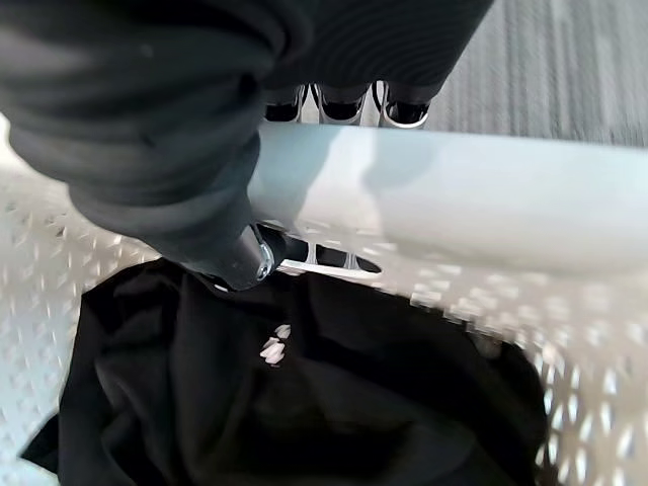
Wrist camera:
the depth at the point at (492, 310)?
11.5 cm

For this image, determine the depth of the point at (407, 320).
15.4 cm

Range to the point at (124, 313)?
18.9 cm

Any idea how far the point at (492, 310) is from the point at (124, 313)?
19.1 cm

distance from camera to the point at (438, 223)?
7.4 cm

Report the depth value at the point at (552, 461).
11.9 cm

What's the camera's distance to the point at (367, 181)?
7.5 cm

